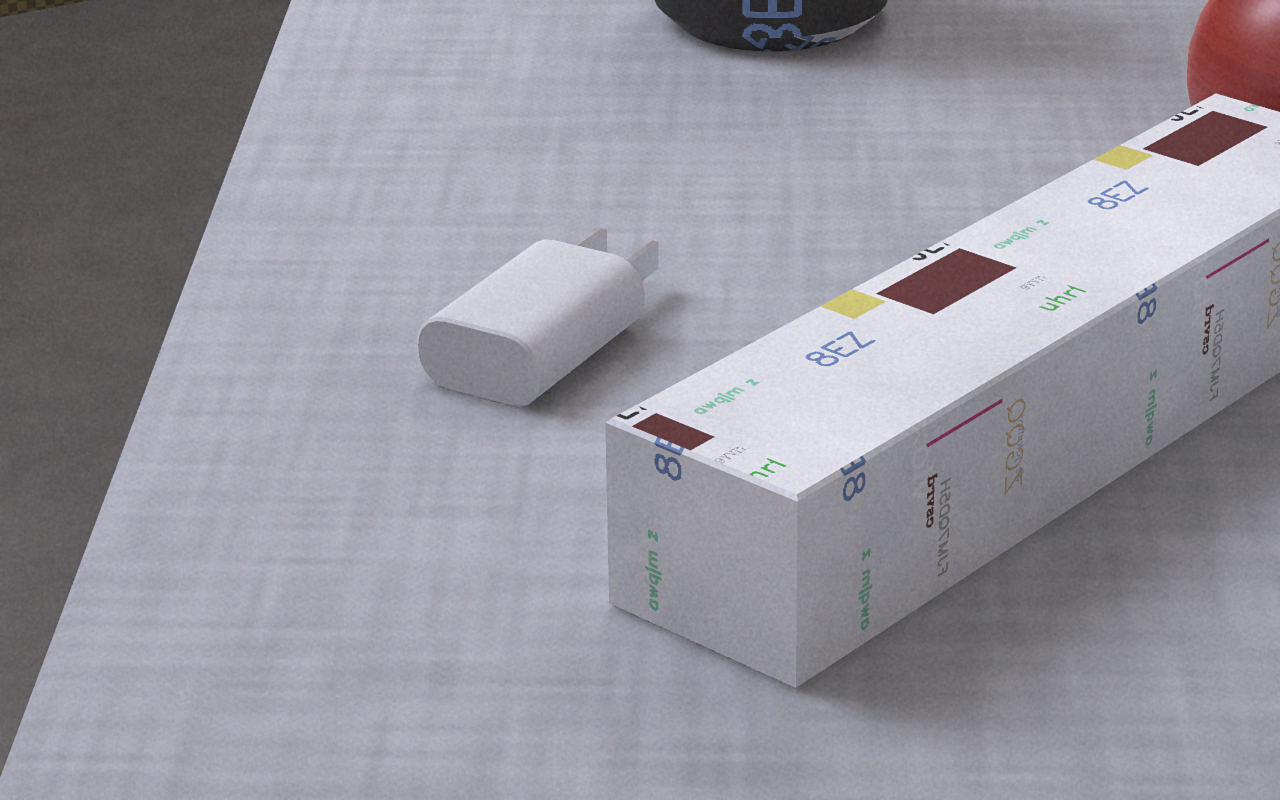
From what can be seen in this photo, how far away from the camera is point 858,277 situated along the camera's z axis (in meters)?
0.72

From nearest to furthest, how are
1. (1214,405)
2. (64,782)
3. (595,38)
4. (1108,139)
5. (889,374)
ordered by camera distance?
(64,782), (889,374), (1214,405), (1108,139), (595,38)

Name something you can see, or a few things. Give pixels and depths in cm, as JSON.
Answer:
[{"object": "box", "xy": [952, 400], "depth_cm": 58.4}]

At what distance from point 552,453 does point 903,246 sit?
0.12 metres

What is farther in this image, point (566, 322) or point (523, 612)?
point (566, 322)

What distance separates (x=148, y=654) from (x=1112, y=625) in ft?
0.56

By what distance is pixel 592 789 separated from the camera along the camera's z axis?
0.55 metres

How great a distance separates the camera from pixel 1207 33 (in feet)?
2.38

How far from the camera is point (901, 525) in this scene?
582 mm

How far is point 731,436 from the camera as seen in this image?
57.4cm

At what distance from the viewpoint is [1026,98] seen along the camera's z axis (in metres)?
0.80

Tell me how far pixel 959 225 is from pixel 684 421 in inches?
7.02

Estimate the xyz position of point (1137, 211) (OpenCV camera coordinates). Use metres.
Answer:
(0.098, -0.037, 0.653)

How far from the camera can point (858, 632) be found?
582 mm

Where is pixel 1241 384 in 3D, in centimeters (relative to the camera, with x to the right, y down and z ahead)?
(12.0, -0.3, 66.3)

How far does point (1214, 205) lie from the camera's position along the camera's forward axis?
2.151 ft

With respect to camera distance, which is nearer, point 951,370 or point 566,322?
point 951,370

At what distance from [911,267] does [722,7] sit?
0.21 meters
